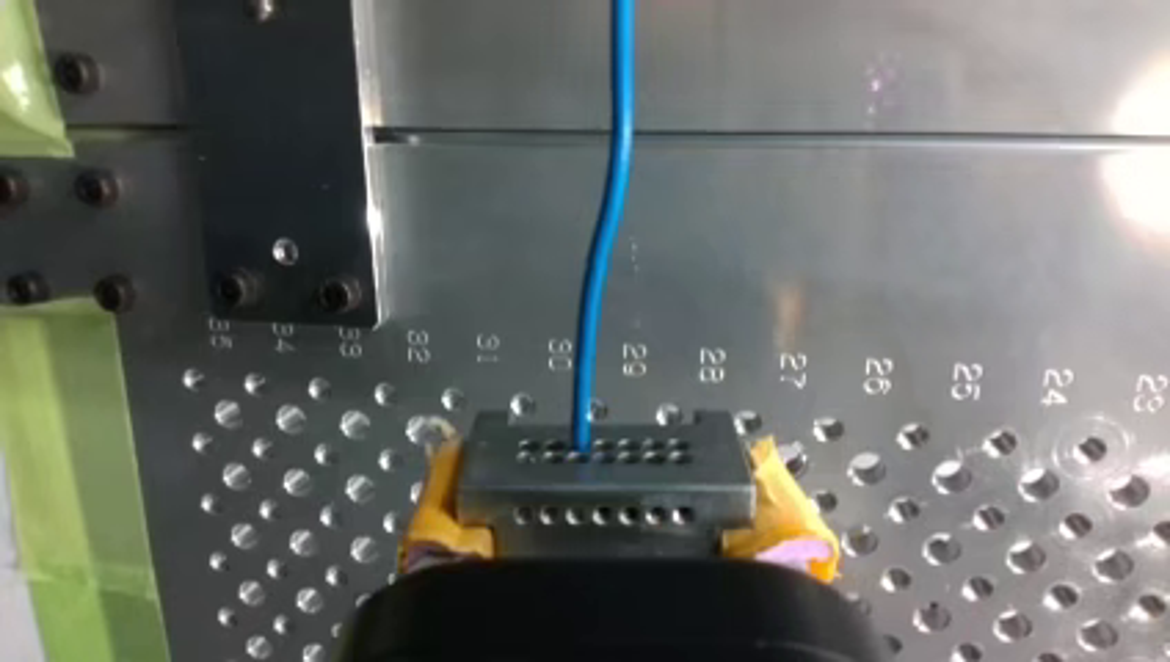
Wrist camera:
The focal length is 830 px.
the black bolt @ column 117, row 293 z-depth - 239 mm
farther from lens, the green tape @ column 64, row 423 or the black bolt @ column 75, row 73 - the green tape
